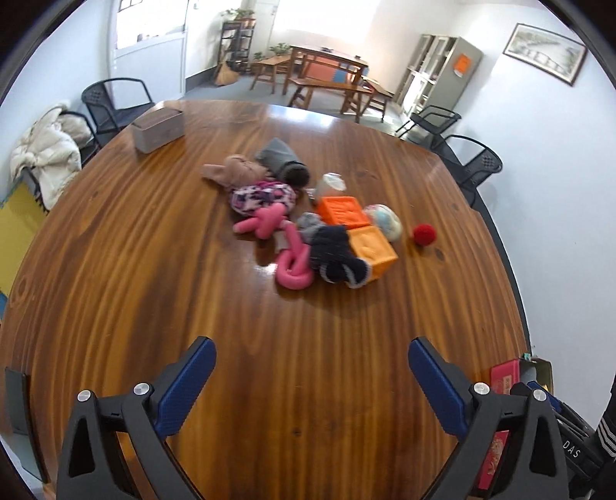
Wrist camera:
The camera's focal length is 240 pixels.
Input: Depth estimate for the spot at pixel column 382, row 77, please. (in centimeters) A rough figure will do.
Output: About 316cm
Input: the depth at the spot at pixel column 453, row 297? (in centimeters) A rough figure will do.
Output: About 35cm
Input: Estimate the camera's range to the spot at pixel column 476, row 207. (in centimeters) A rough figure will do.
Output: About 185cm
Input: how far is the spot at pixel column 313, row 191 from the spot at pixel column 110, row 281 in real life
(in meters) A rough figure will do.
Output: About 0.34m
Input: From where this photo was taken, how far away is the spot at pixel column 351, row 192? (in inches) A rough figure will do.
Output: About 17in
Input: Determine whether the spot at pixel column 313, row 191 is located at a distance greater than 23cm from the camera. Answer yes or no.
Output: Yes
